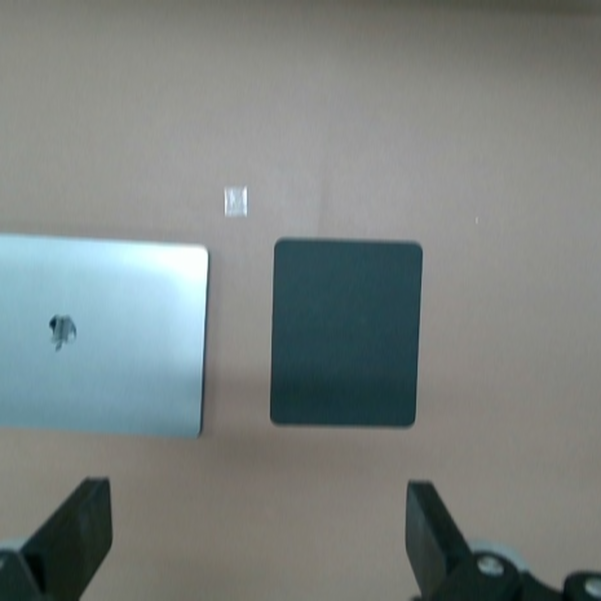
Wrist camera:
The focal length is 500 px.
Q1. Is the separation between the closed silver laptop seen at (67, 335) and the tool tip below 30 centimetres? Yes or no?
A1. no

